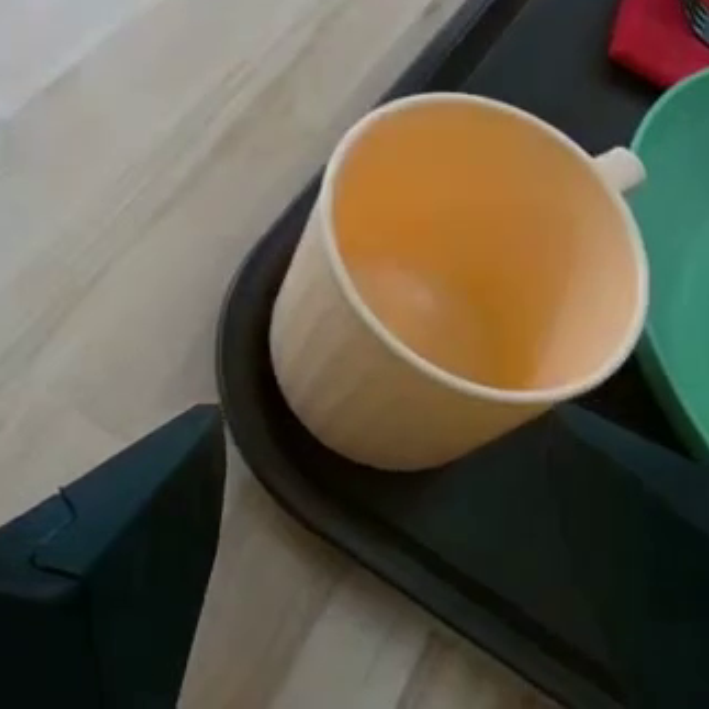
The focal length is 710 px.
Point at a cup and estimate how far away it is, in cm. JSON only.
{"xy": [462, 304], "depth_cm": 24.6}
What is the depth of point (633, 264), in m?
0.179
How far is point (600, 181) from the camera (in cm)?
18.7
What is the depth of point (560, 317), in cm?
20.7
